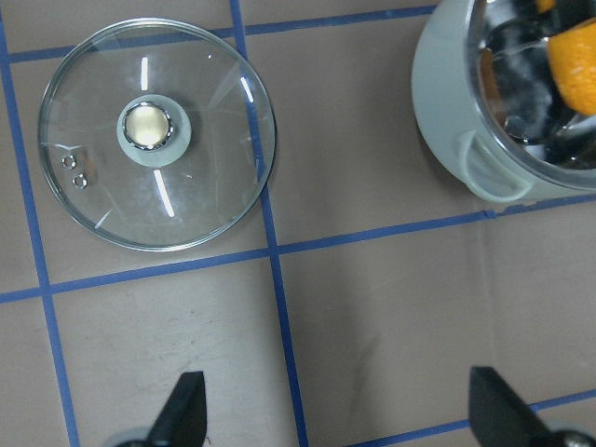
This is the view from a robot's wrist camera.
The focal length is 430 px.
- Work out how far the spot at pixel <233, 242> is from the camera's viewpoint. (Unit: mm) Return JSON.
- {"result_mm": 465}
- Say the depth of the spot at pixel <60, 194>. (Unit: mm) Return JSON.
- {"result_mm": 441}
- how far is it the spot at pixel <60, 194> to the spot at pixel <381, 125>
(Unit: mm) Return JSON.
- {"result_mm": 346}
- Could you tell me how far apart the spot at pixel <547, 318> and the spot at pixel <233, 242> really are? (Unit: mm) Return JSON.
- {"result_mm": 377}
